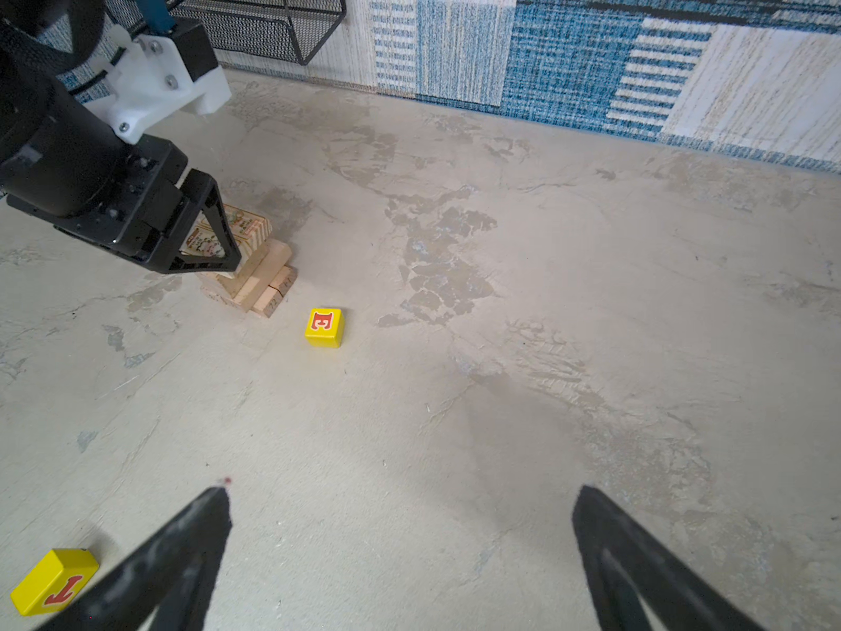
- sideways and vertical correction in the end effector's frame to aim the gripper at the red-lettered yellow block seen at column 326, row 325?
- 6.5 cm left and 6.8 cm down
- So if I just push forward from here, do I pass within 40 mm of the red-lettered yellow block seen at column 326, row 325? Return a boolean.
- false
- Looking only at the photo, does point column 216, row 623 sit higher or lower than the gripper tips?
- lower
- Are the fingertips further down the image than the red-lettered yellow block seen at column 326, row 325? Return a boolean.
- true
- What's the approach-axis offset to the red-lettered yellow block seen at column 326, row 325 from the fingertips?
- 21.9 cm
